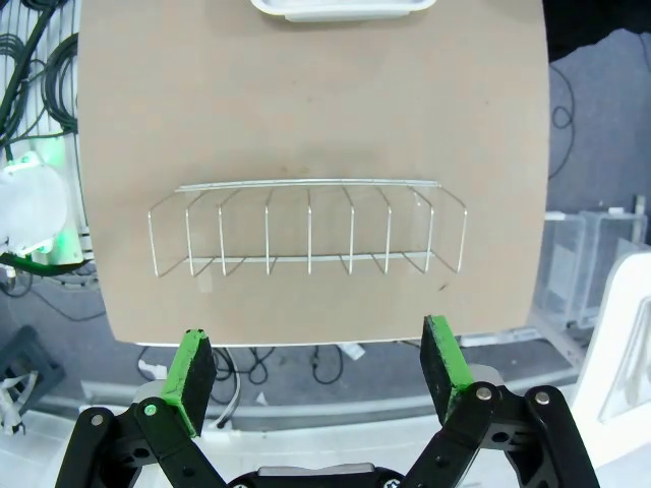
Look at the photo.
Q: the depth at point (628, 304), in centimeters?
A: 48.9 centimeters.
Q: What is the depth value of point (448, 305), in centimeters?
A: Approximately 46.5 centimeters.
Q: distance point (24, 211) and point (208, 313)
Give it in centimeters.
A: The distance is about 33.9 centimeters.
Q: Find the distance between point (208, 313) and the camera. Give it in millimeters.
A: Estimated at 453 millimeters.
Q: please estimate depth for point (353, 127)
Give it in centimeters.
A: About 39.4 centimeters.
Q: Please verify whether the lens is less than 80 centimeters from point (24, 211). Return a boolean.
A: True
